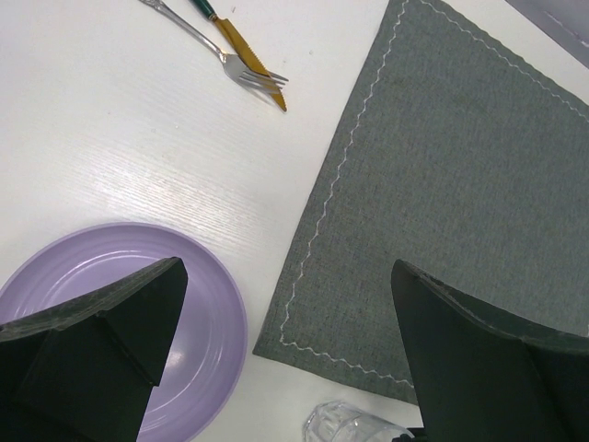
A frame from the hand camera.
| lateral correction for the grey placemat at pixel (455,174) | right |
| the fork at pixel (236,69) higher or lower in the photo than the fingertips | higher |
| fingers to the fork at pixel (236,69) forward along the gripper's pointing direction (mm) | 269 |
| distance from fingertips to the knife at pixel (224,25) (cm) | 30.6 |
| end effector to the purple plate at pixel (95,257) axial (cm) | 8.7 |
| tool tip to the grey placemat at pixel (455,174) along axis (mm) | 256 |
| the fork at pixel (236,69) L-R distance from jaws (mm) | 62 left |
